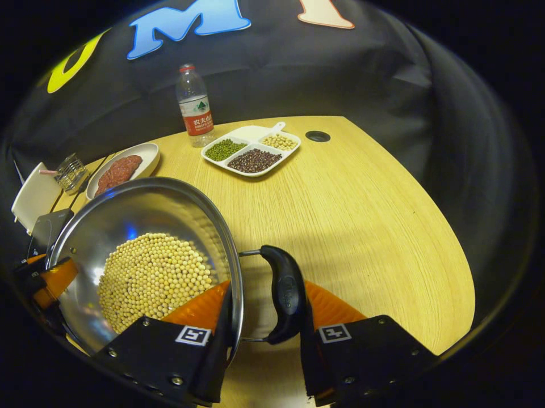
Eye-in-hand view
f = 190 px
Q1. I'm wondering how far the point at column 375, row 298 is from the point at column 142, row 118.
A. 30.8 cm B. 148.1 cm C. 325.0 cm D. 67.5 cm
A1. D.

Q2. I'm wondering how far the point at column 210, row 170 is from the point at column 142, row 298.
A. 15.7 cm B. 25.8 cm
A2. B.

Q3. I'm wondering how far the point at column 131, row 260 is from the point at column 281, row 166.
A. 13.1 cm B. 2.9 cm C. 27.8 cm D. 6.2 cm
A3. C.

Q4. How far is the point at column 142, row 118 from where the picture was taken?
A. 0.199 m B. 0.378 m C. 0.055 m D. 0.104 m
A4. B.

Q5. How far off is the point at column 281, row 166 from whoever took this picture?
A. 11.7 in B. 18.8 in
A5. A.

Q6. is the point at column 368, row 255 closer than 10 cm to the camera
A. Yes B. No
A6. B.

